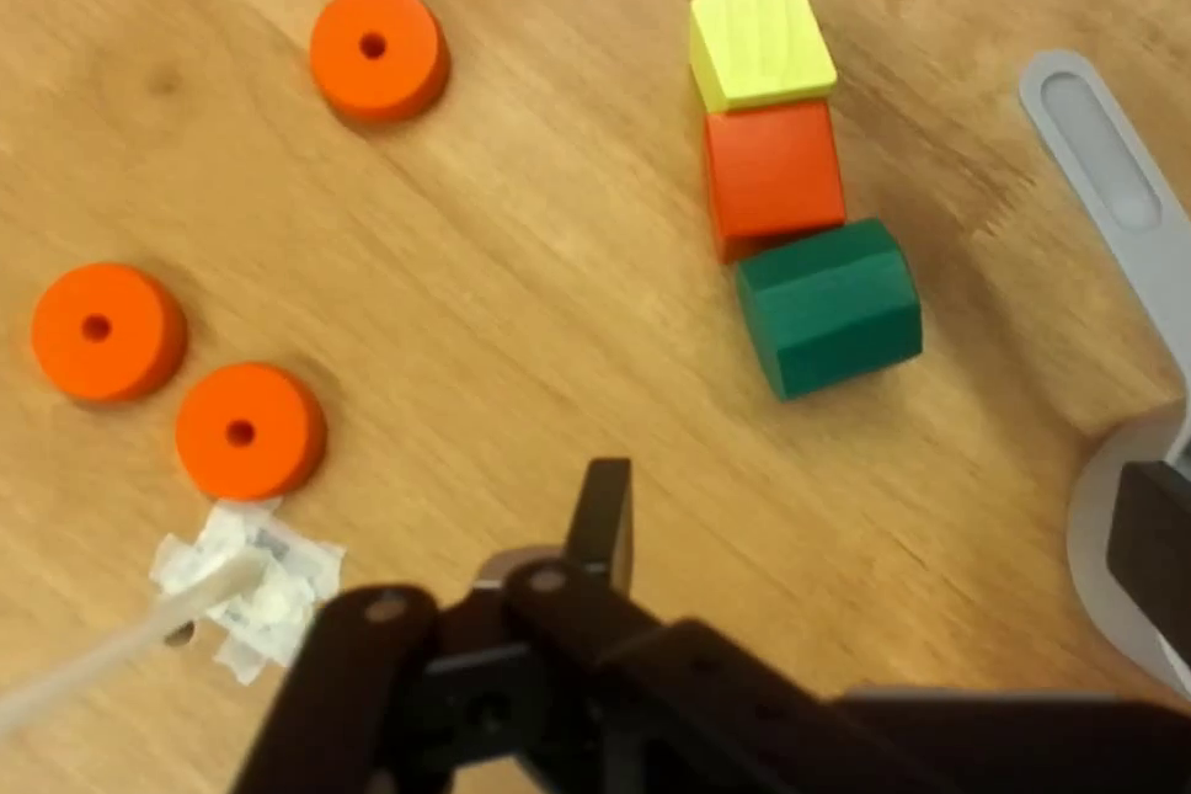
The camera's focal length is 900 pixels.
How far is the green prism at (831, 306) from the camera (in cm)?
22.7
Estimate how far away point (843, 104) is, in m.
0.260
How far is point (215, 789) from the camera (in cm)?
24.1
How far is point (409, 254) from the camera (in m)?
0.254
